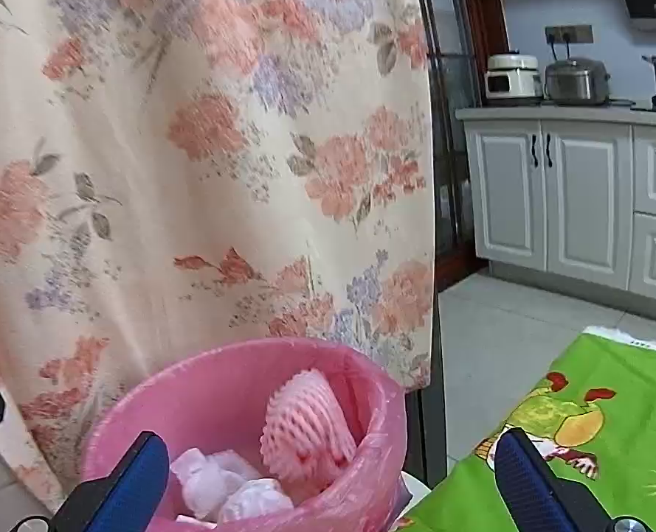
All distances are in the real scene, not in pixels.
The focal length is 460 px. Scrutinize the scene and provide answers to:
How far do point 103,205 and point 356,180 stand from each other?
1.060 ft

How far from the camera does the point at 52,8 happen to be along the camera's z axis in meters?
0.344

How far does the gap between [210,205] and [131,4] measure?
0.246m

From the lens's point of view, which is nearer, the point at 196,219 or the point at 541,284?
the point at 196,219

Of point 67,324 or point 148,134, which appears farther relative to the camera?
point 148,134

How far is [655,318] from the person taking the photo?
1.452 m

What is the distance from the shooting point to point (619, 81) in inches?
65.17

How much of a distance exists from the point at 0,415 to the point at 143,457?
4.56 inches

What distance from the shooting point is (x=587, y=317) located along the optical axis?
1.599m

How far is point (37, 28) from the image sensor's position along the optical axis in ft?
1.108

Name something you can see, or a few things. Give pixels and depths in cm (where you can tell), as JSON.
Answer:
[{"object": "pink bag", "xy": [123, 421], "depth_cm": 34.7}, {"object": "pink foam fruit net", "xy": [304, 428]}, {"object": "floral curtain", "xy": [182, 126], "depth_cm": 44.2}]

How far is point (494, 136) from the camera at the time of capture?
1782 millimetres

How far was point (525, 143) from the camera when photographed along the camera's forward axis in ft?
5.491

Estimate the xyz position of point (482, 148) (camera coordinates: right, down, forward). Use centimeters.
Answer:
(65.9, -52.0, 184.8)

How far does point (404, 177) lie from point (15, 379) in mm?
561

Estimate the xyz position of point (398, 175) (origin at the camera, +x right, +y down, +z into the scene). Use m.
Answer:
(0.102, -0.133, 0.646)

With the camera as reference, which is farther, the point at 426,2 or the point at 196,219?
the point at 426,2

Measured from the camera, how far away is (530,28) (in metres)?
1.943
